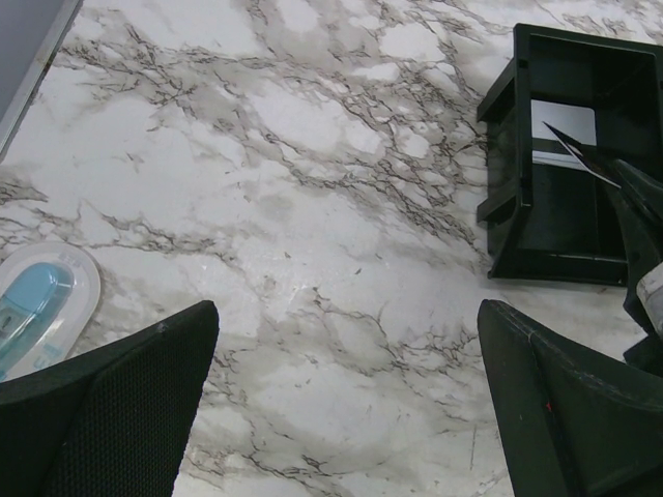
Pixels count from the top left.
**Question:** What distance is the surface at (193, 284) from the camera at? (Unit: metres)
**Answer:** 0.337 metres

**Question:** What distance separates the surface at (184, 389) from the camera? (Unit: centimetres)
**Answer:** 12.4 centimetres

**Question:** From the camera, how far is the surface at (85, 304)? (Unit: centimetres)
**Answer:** 32.5 centimetres

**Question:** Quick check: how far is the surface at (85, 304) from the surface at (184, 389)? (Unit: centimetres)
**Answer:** 24.1 centimetres

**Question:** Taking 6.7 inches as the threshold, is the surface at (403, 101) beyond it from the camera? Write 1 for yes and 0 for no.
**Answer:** 1

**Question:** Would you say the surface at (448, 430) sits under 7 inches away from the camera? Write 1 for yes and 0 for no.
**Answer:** 0

